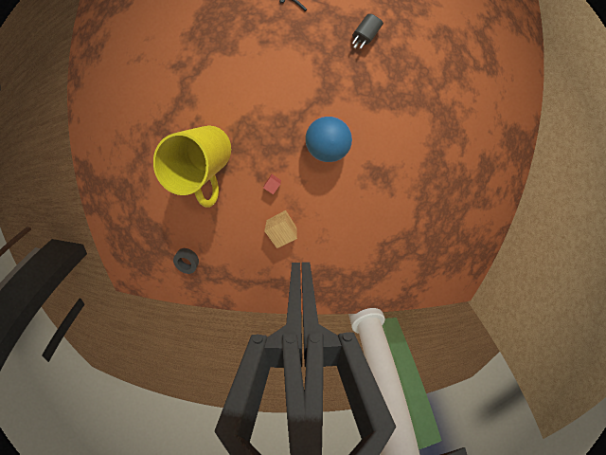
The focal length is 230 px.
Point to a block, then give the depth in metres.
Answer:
(272,184), 0.344 metres

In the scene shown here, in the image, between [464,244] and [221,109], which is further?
[464,244]

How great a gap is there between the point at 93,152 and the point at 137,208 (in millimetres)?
164

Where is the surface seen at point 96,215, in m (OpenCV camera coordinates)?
(-0.480, -0.027, 0.367)

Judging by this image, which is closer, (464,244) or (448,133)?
(448,133)

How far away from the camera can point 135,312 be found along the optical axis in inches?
65.91

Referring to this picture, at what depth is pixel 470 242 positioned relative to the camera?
44.9 centimetres

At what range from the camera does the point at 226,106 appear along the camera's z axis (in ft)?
0.982

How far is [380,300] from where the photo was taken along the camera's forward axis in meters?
0.517

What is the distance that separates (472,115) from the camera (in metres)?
0.307

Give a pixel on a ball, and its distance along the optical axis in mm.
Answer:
[329, 139], 272 mm

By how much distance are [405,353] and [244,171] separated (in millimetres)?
1778

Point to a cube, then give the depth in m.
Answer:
(280, 229), 0.363 m

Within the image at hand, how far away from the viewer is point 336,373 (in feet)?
7.515

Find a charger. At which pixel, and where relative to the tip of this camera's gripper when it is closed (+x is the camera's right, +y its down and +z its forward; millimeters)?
[366,29], offset (91, -310, 70)

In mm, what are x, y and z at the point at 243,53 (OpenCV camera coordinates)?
(-88, -260, 260)

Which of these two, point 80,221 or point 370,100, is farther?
point 80,221

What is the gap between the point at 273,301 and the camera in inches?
19.64

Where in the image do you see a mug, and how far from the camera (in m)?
[189,163], 0.325 m

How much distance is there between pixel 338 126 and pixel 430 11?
0.301 metres

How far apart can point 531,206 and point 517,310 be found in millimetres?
273

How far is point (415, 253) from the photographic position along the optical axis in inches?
17.81
